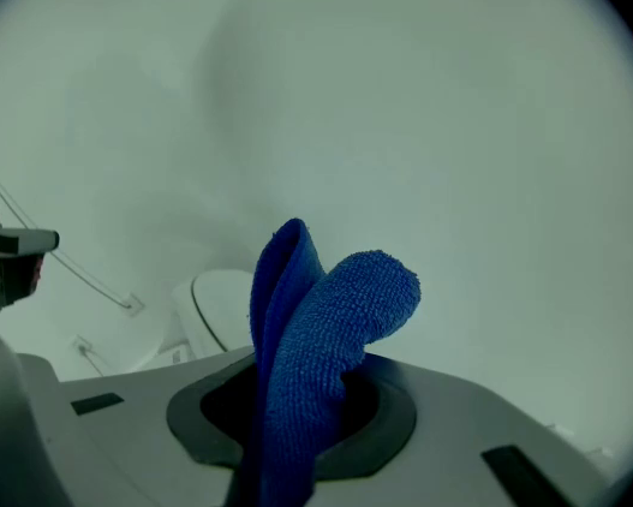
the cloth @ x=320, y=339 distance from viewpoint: 0.064 meters
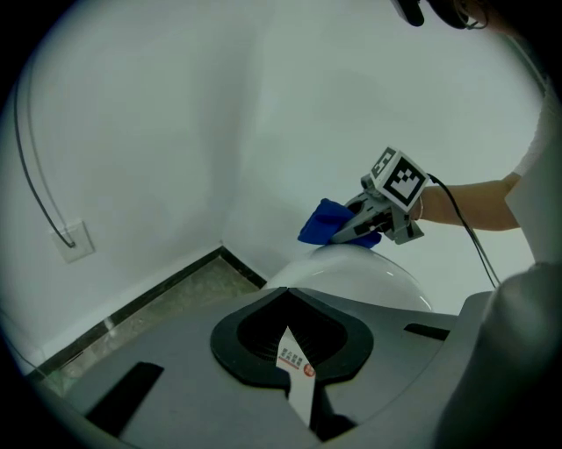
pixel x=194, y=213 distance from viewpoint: 0.450 meters
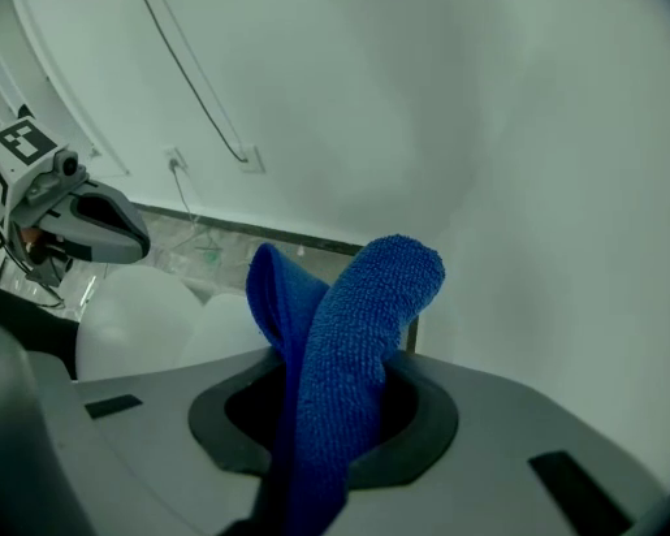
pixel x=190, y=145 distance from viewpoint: 0.475 meters
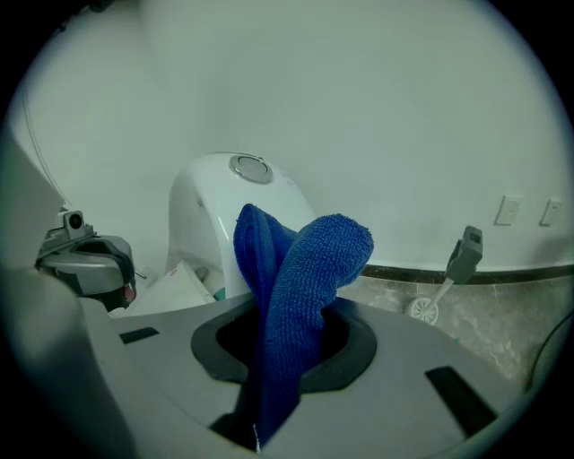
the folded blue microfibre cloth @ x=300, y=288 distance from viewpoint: 0.065 meters
